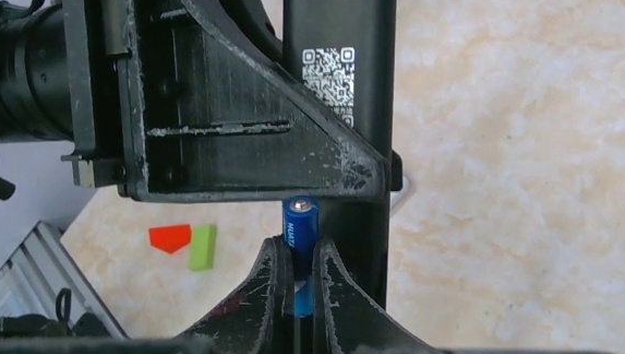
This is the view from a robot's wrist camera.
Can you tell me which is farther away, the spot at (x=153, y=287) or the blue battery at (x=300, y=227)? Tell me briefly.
I think the spot at (x=153, y=287).
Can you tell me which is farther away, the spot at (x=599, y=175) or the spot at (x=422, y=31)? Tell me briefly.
I think the spot at (x=422, y=31).
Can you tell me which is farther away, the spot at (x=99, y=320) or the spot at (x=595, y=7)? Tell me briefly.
I think the spot at (x=99, y=320).
